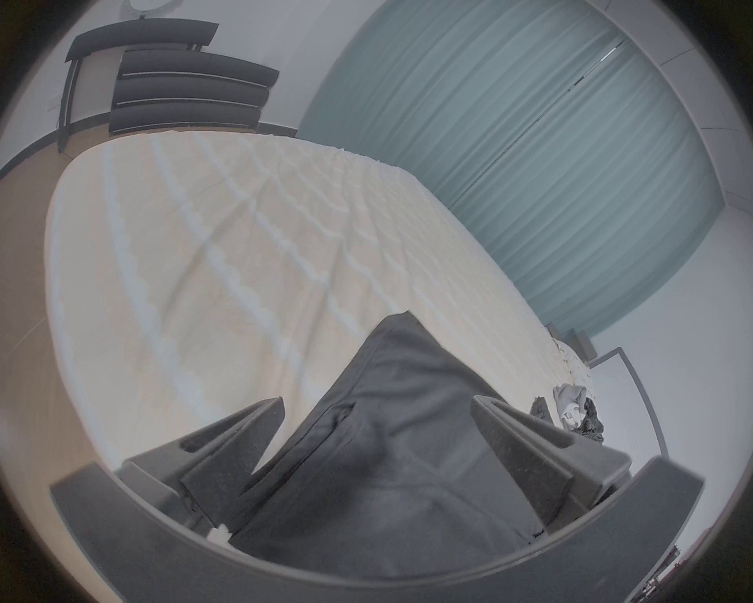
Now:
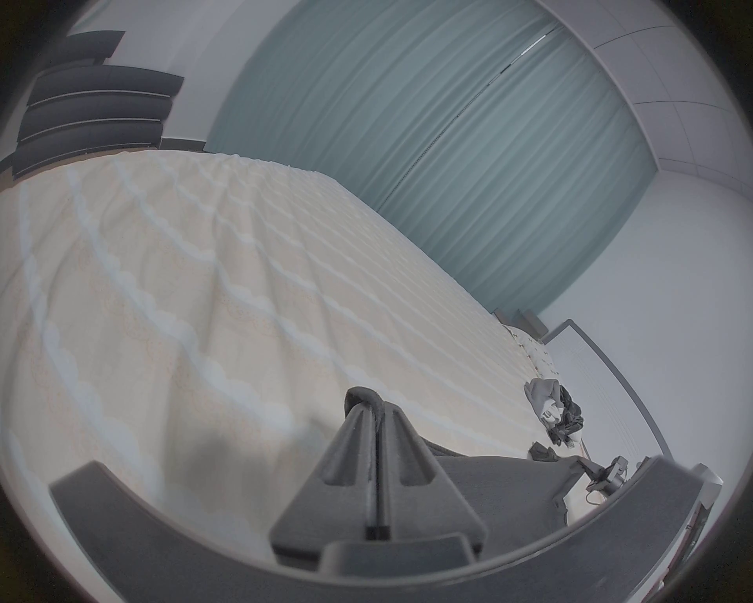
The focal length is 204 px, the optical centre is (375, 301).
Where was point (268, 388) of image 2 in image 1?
[376, 276]
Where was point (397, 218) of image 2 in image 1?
[467, 217]
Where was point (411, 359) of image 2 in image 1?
[455, 305]
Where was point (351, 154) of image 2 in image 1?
[430, 153]
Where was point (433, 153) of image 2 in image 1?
[507, 159]
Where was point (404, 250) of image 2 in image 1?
[467, 244]
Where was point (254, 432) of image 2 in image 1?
[367, 289]
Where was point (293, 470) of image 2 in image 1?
[382, 311]
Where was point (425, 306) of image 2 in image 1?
[474, 285]
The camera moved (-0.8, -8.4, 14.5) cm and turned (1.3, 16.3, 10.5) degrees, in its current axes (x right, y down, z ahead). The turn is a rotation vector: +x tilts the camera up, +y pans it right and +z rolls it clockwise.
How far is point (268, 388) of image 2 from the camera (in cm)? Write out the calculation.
Match in image 1: (376, 276)
Lens distortion: too large to triangulate
Depth: about 13.1 cm
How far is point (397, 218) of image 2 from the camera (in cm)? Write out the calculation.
Match in image 1: (467, 217)
Lens distortion: too large to triangulate
Depth: about 145.1 cm
